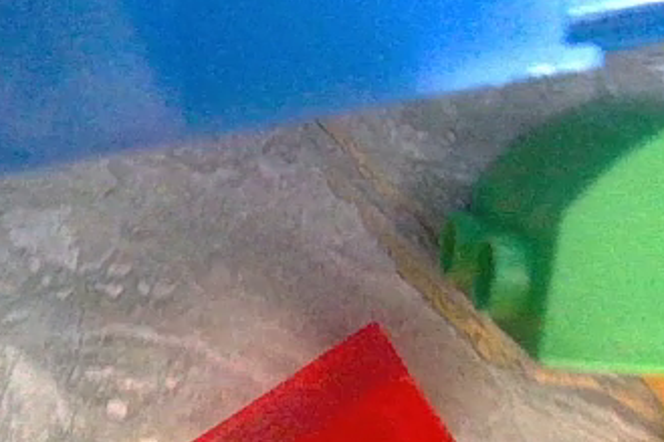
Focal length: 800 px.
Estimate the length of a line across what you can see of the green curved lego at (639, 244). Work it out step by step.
True size ≈ 3.1 cm
Opposite edges: (639, 103), (639, 372)
Apparent size = 372 - 103 = 269 px
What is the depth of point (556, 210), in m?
0.082
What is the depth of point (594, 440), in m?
0.119
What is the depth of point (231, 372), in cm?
11.1
